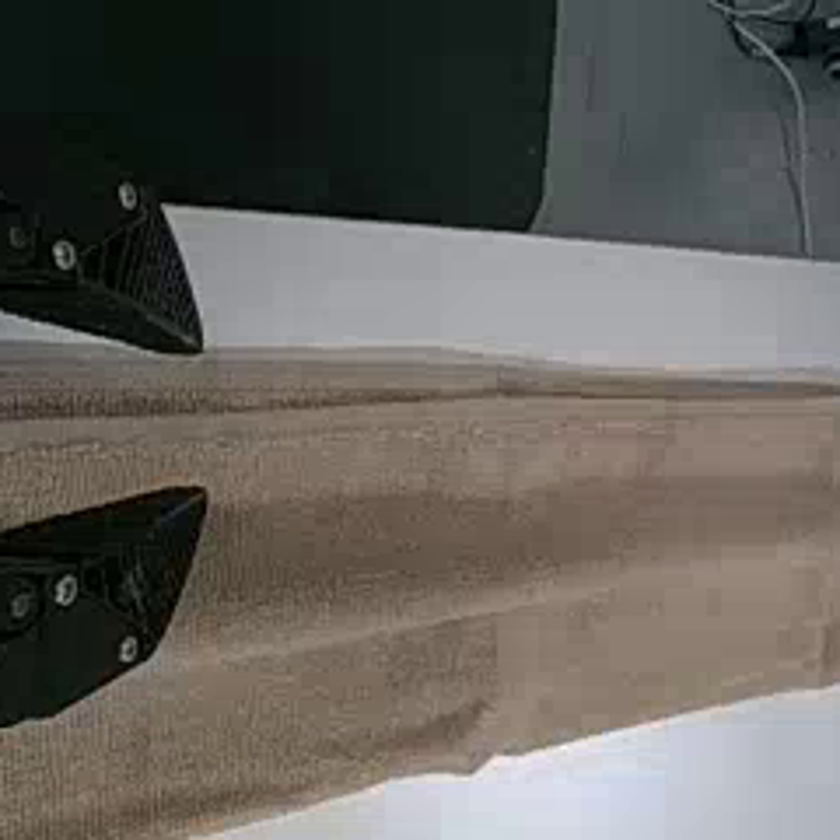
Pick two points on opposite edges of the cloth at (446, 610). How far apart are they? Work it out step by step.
True span ~ 15.6 cm
Opposite edges: (446, 358), (446, 771)
Span in pixels = 771 - 358 = 413 px
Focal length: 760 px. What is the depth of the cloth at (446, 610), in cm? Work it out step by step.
Distance = focal length * true span / span in pixels = 760 * 15.6 / 413 = 28.7 cm
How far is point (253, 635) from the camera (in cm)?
24.2
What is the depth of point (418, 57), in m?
0.657
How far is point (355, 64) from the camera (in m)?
0.637
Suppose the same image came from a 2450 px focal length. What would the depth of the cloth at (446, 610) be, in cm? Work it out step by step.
Distance = focal length * true span / span in pixels = 2450 * 15.6 / 413 = 92.5 cm
